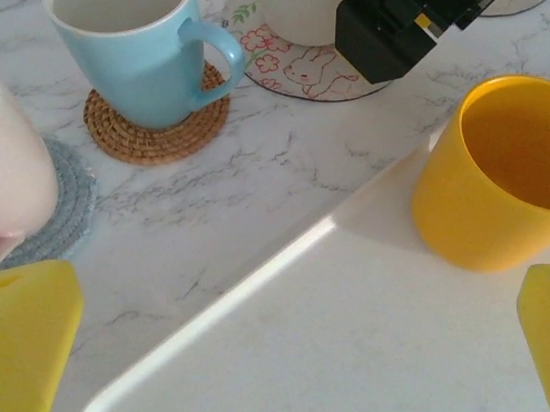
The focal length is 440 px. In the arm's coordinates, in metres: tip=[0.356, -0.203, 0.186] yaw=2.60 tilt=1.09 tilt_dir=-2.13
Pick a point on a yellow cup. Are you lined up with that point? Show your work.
Yellow cup: pixel (524, 169)
Going straight down, the gripper lands at: (287, 373)
Error right in the picture ≈ 0.145 m
Error up in the picture ≈ 0.113 m
Picture right, in the arm's axes = (cos(yaw), sin(yaw)) = (cos(2.60), sin(2.60)) = (-0.857, 0.516)
Picture up, in the arm's axes = (-sin(yaw), cos(yaw)) = (-0.516, -0.857)
Move = error right × picture right + error up × picture up = 0.145 × (-0.857, 0.516) + 0.113 × (-0.516, -0.857) = (-0.183, -0.022) m
Target = tip + move = (0.356, -0.203) + (-0.183, -0.022) = (0.173, -0.225) m
Distance to move = √((-0.183)² + (-0.022)²) = 0.184 m
Lined up (within 0.02 m)? 0.184 ≥ 0.02, so no
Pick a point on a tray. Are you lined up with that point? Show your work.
Tray: pixel (330, 342)
Going straight down, the gripper lands at: (287, 373)
Error right in the picture ≈ 0.024 m
Error up in the picture ≈ 0.017 m
Picture right, in the arm's axes = (cos(yaw), sin(yaw)) = (cos(2.60), sin(2.60)) = (-0.857, 0.516)
Picture up, in the arm's axes = (-sin(yaw), cos(yaw)) = (-0.516, -0.857)
Move = error right × picture right + error up × picture up = 0.024 × (-0.857, 0.516) + 0.017 × (-0.516, -0.857) = (-0.029, -0.002) m
Target = tip + move = (0.356, -0.203) + (-0.029, -0.002) = (0.327, -0.205) m
Distance to move = √((-0.029)² + (-0.002)²) = 0.029 m
Lined up (within 0.02 m)? 0.029 ≥ 0.02, so no
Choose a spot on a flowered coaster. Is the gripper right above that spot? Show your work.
Flowered coaster: pixel (274, 69)
Going straight down, the gripper lands at: (287, 373)
Error right in the picture ≈ -0.016 m
Error up in the picture ≈ 0.222 m
Picture right, in the arm's axes = (cos(yaw), sin(yaw)) = (cos(2.60), sin(2.60)) = (-0.857, 0.516)
Picture up, in the arm's axes = (-sin(yaw), cos(yaw)) = (-0.516, -0.857)
Move = error right × picture right + error up × picture up = -0.016 × (-0.857, 0.516) + 0.222 × (-0.516, -0.857) = (-0.101, -0.199) m
Target = tip + move = (0.356, -0.203) + (-0.101, -0.199) = (0.255, -0.402) m
Distance to move = √((-0.101)² + (-0.199)²) = 0.223 m
Lined up (within 0.02 m)? 0.223 ≥ 0.02, so no
